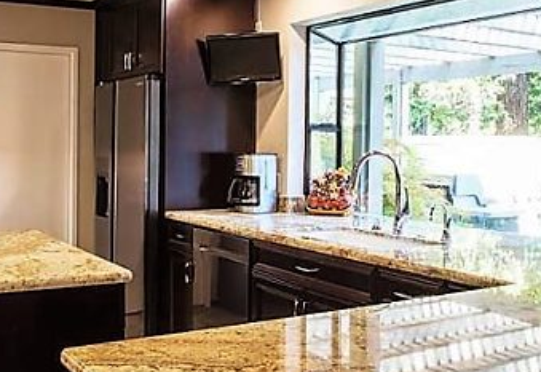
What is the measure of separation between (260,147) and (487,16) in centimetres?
159

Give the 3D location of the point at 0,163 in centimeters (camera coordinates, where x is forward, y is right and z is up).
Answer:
(521, -188, 16)

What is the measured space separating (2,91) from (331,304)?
117 inches

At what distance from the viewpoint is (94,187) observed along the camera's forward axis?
5.50 m

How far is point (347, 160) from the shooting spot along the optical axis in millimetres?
4860

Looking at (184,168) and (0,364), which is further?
(184,168)

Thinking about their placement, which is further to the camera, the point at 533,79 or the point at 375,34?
the point at 375,34

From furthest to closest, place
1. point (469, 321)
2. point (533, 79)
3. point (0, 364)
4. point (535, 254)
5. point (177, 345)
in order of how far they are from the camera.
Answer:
point (533, 79)
point (535, 254)
point (0, 364)
point (469, 321)
point (177, 345)

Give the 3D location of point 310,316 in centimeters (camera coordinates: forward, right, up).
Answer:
(190, 9, -32)

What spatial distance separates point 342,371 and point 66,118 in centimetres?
440

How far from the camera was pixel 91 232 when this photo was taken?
5499mm

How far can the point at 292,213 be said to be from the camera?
473 centimetres

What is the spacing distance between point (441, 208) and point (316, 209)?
2.35ft

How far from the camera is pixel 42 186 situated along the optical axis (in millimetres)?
5368

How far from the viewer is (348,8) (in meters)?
4.25

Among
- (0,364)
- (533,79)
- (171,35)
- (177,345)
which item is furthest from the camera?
(171,35)

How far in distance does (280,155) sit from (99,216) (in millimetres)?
1414

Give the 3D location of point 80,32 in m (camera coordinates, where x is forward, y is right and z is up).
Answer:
(5.50, -1.37, 1.11)

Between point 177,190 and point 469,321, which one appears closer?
point 469,321

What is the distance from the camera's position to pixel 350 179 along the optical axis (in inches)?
183

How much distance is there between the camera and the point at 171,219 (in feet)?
15.2

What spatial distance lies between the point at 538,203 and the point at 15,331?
2.50 m

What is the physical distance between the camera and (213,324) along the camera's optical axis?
4.33m
